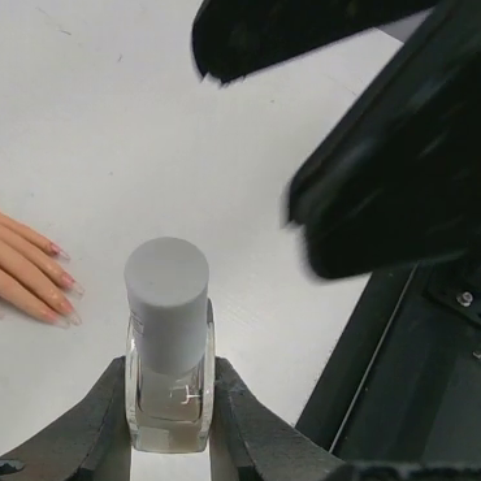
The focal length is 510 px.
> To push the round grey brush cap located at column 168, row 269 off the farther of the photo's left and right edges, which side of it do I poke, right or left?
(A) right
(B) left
(B)
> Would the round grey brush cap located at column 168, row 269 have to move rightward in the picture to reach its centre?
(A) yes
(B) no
(A)
